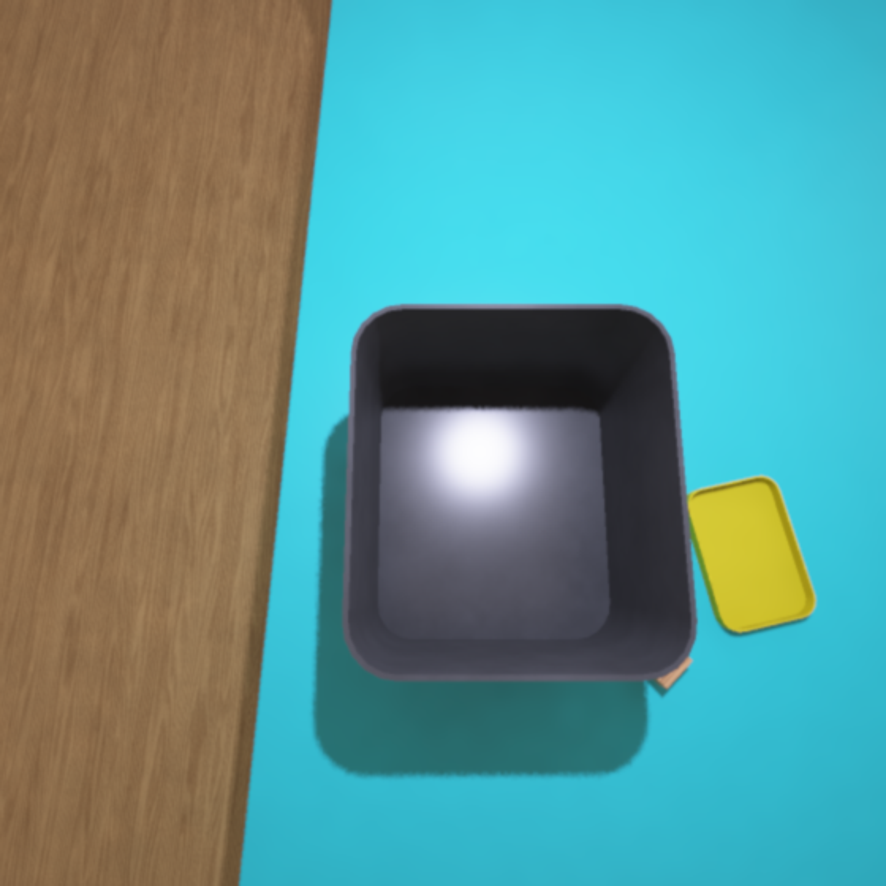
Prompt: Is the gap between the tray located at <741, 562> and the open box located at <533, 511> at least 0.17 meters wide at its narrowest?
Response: No

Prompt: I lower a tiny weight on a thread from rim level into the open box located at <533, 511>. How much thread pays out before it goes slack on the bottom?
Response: 0.20 meters

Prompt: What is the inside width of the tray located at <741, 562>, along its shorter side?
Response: 0.09 meters

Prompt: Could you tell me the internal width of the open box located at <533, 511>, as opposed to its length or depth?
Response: 0.23 meters

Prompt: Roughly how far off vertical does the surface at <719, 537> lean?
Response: 90 deg

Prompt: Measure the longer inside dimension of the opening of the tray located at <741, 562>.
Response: 0.14 meters

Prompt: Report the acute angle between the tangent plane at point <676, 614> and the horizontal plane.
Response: 90 deg

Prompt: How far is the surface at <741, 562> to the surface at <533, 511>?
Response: 0.22 meters

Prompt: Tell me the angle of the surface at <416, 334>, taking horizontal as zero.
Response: 90 deg

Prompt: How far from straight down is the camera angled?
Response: 12 deg

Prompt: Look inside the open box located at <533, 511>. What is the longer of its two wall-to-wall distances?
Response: 0.26 meters

